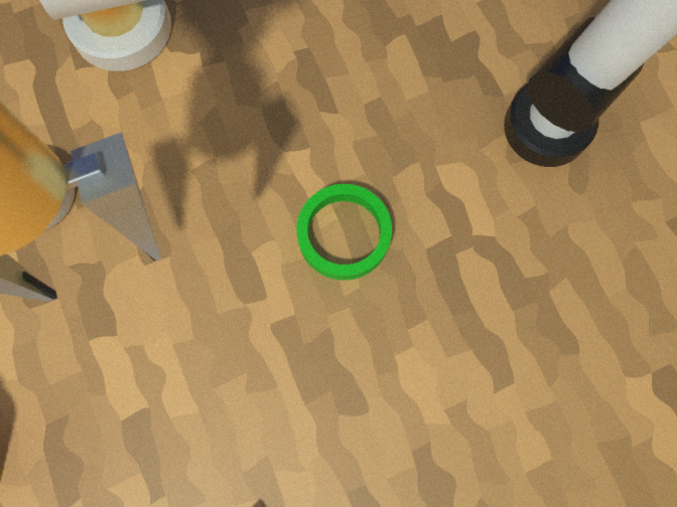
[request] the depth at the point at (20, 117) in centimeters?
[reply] 71.6 cm.
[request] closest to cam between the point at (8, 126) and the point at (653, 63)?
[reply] The point at (8, 126) sits closer.
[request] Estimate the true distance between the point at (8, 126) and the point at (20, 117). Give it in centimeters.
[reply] About 48.2 cm, straight-line.
